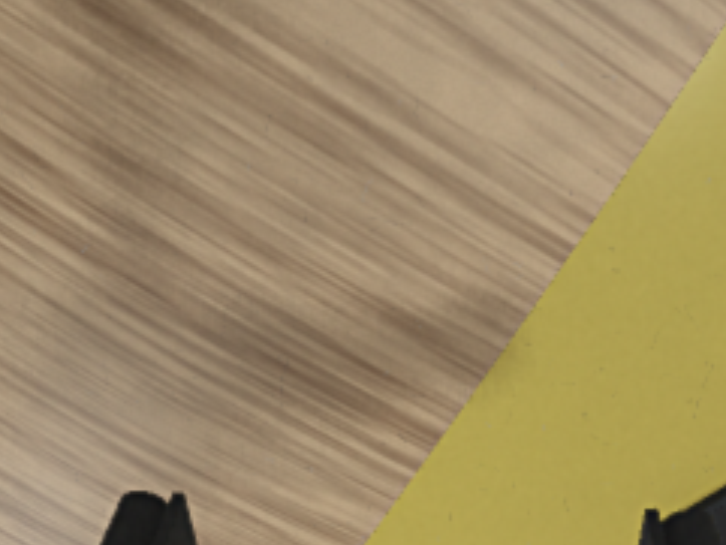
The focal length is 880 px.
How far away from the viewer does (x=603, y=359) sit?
0.877 ft

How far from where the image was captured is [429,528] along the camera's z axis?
31.4cm

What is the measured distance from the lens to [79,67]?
0.244 metres

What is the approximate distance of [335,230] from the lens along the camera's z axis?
0.258m

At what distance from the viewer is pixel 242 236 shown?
0.264 metres

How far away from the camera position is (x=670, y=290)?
252 mm
